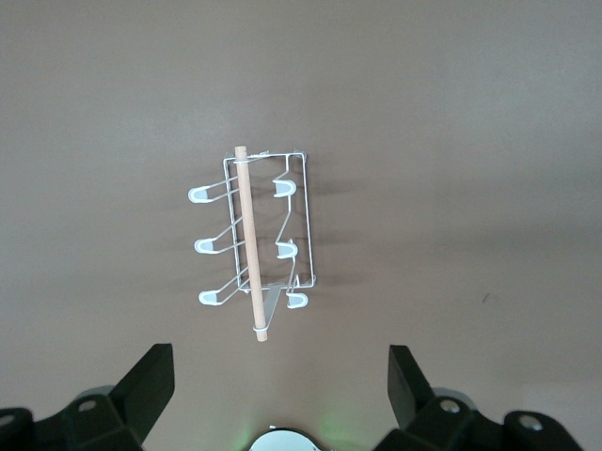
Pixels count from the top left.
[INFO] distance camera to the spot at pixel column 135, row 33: 56.9cm
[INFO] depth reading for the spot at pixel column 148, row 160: 61.1cm
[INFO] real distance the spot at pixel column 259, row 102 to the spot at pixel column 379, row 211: 26.3cm
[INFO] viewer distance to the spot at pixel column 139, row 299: 66.8cm
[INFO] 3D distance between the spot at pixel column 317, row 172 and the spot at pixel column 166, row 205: 26.6cm
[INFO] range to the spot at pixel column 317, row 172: 59.8cm
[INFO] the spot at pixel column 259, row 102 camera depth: 58.0cm
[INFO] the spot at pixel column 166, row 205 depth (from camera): 62.6cm
